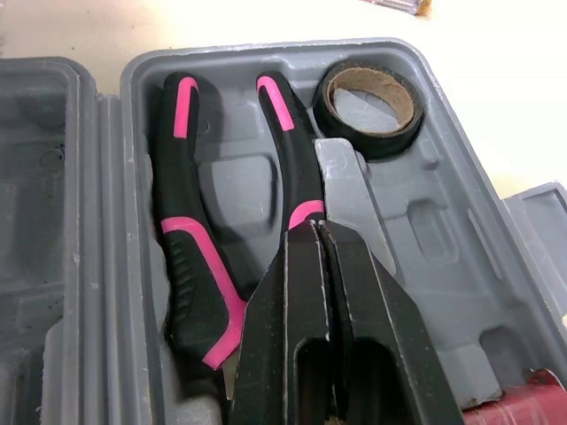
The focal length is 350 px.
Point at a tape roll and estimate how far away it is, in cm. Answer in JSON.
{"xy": [368, 105], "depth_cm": 13.4}
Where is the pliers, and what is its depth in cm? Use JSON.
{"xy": [190, 258], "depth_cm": 9.4}
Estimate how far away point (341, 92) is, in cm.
13.5
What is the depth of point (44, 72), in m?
0.110
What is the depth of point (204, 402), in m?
0.081
